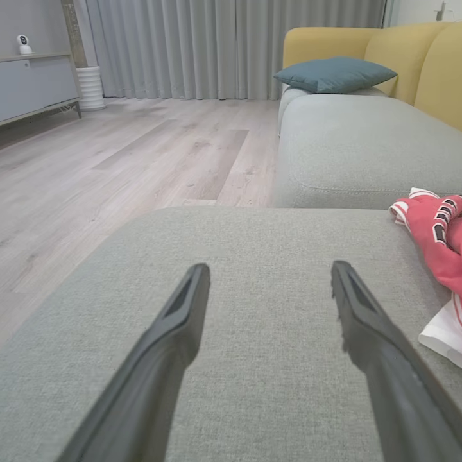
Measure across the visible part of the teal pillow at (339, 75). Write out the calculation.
True size: about 63.6 cm
Edges: (275, 75), (396, 75)
Apparent size = 396 - 275 = 121 px
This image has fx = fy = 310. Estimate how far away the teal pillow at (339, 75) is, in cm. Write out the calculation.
Depth = focal length * true size / apparent size = 310 * 63.6 / 121 = 162.9 cm
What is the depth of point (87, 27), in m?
3.127
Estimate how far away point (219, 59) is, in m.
3.267
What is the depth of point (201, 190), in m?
1.373
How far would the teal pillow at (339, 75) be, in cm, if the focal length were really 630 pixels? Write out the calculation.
Depth = focal length * true size / apparent size = 630 * 63.6 / 121 = 331.1 cm
